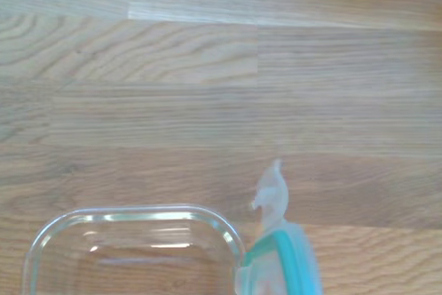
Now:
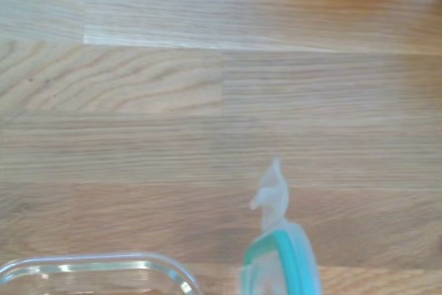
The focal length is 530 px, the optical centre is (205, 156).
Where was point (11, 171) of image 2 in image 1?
[60, 134]
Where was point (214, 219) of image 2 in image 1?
[250, 181]
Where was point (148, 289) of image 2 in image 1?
[188, 244]
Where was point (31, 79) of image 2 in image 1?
[79, 51]
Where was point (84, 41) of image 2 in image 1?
[129, 16]
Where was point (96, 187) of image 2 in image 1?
[139, 150]
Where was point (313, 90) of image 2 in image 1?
[344, 63]
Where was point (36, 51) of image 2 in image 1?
[84, 25]
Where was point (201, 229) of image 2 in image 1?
[238, 191]
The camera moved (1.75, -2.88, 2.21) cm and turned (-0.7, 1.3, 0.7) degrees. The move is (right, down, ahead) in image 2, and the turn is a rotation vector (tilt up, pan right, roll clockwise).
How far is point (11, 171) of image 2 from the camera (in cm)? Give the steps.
Match in image 1: (60, 134)
Lens distortion: small
Corrected for the turn = (60, 134) rotated by (0.7, -1.3, -0.7) degrees = (47, 129)
Parallax in y = 129 - 171 = -42 px
Pixels from centre = 129 - 156 = -27 px
Depth = (focal length * move down - pixels from centre * move ahead) / parallax = (530 * (-2.88) - (-27) * 2.21) / (-42) = (-1526.4 - (-59.67)) / (-42) = -1466.73 / (-42) = 34.9 cm
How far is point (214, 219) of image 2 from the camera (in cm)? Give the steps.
Match in image 1: (250, 181)
Lens distortion: small
Corrected for the turn = (250, 181) rotated by (0.7, -1.3, -0.7) degrees = (238, 174)
Parallax in y = 174 - 219 = -45 px
Pixels from centre = 174 - 156 = 18 px
Depth = (focal length * move down - pixels from centre * move ahead) / parallax = (530 * (-2.88) - 18 * 2.21) / (-45) = (-1526.4 - 39.78) / (-45) = -1566.18 / (-45) = 34.8 cm
